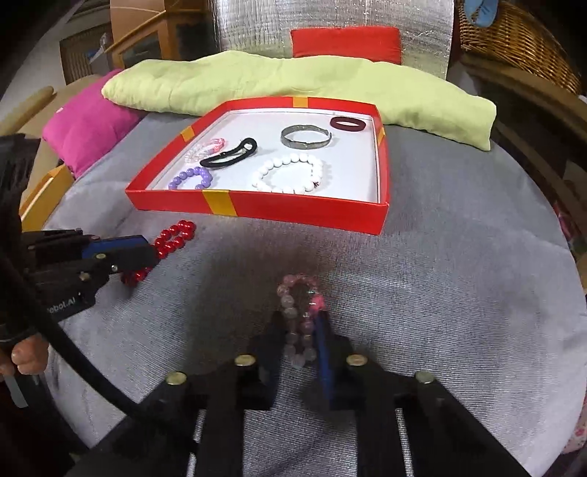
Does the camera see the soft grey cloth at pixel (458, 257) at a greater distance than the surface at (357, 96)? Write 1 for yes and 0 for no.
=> 0
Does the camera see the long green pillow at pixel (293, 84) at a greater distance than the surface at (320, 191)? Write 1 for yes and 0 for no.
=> 1
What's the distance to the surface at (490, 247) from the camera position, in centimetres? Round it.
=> 16 centimetres
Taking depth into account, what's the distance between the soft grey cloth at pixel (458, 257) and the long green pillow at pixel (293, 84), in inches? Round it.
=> 14 inches
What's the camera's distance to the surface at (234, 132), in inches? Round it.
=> 11 inches
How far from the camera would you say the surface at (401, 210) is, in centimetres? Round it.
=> 18 centimetres
